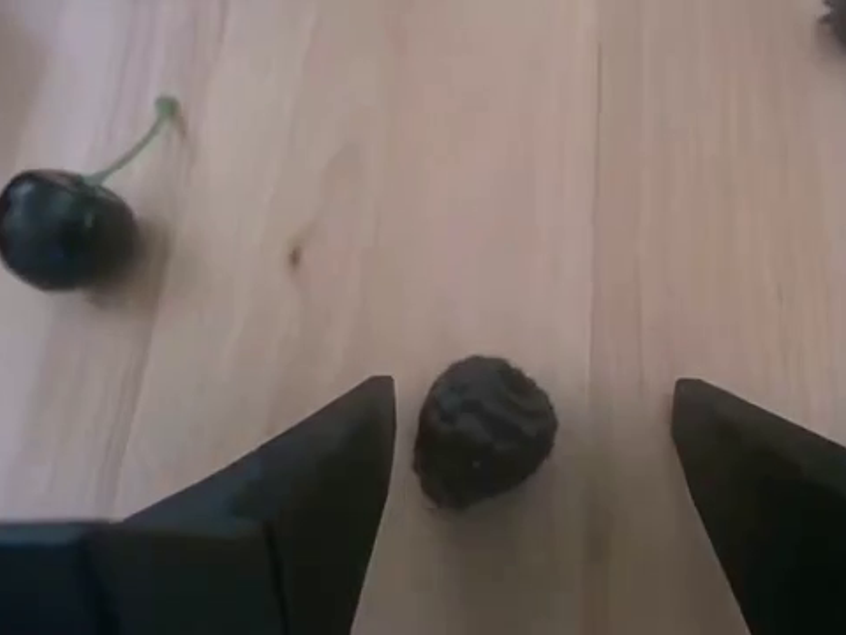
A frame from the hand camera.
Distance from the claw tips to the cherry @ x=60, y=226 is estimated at 0.100 m.
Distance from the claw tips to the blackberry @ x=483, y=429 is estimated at 0.018 m.
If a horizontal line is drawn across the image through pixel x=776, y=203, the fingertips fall below it.
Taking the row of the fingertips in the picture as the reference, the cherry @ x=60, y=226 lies above it.
